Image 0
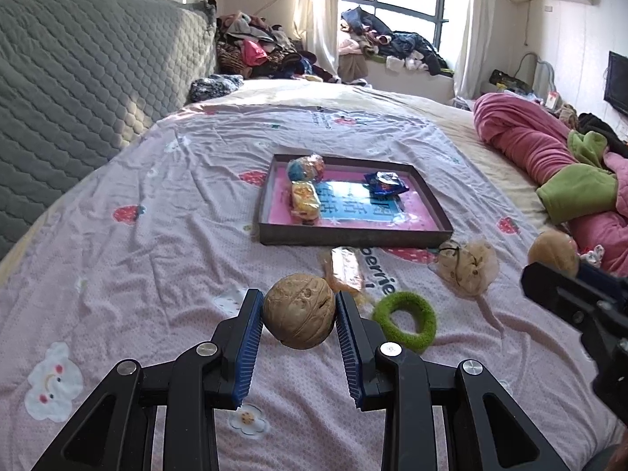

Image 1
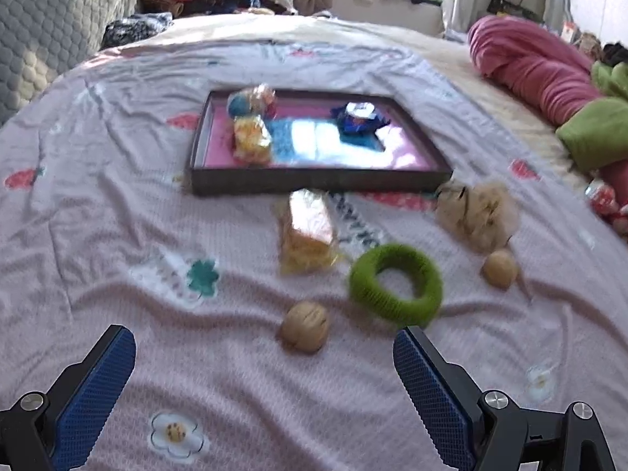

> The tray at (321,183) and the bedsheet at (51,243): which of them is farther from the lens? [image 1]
The more distant is the tray.
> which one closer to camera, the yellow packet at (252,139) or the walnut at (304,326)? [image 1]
Closer: the walnut
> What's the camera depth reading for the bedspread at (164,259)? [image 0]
Close to 33.3 centimetres.
